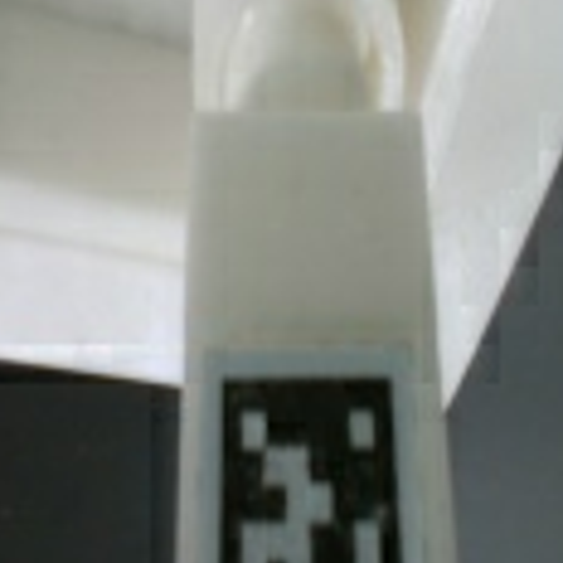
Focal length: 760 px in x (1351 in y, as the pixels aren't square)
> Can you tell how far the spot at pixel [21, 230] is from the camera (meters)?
Around 0.128 m.
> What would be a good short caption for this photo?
Close-up of a pale part with marker
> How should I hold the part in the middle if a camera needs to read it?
Hold it by its plain sides so that nothing covers the printed pattern.
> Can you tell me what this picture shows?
A blurry close-up shows a pale, straight-sided piece with a black-and-white square-patterned marker on it, in front of white surfaces and dark areas.
